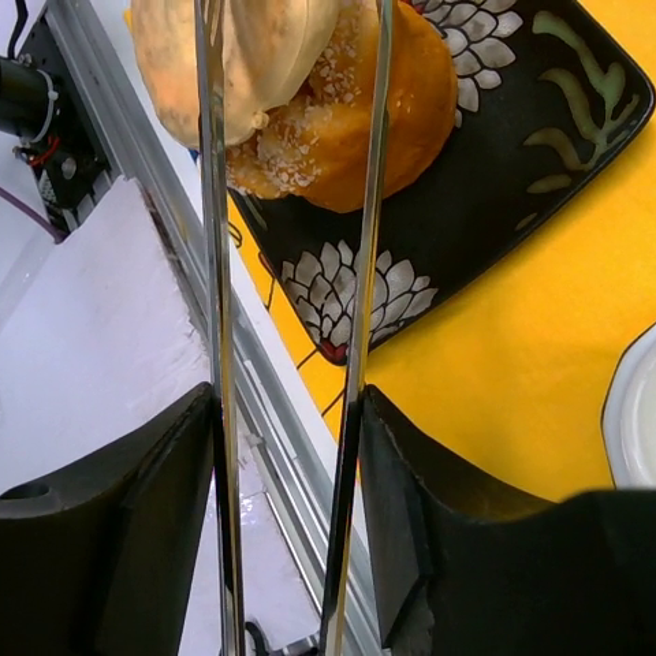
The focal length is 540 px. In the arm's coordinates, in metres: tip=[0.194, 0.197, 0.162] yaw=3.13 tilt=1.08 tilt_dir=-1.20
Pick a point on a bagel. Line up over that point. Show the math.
Bagel: at (268, 47)
Spot straight below the gripper: (465, 387)
Offset right in the image ~ -0.024 m
Offset up in the image ~ 0.121 m
Image right, in the arm's axes = (cos(yaw), sin(yaw)) = (cos(3.13), sin(3.13)) = (-1.000, 0.012)
Image up, in the arm's axes = (-sin(yaw), cos(yaw)) = (-0.012, -1.000)
Move = offset right * image right + offset up * image up = -0.024 * (-1.000, 0.012) + 0.121 * (-0.012, -1.000) = (0.023, -0.121) m
Goal = tip + move = (0.194, 0.197) + (0.023, -0.121) = (0.217, 0.076) m
Distance to move = sqrt(0.023**2 + (-0.121)**2) = 0.123 m
Lined up already (within 0.02 m)? 0.123 >= 0.02, so no
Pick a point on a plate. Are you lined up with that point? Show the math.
Plate: at (529, 96)
Spot straight below the gripper: (465, 387)
Offset right in the image ~ 0.037 m
Offset up in the image ~ 0.134 m
Image right, in the arm's axes = (cos(yaw), sin(yaw)) = (cos(3.13), sin(3.13)) = (-1.000, 0.012)
Image up, in the arm's axes = (-sin(yaw), cos(yaw)) = (-0.012, -1.000)
Move = offset right * image right + offset up * image up = 0.037 * (-1.000, 0.012) + 0.134 * (-0.012, -1.000) = (-0.039, -0.134) m
Goal = tip + move = (0.194, 0.197) + (-0.039, -0.134) = (0.155, 0.063) m
Distance to move = sqrt((-0.039)**2 + (-0.134)**2) = 0.140 m
Lined up (within 0.02 m)? 0.140 >= 0.02, so no
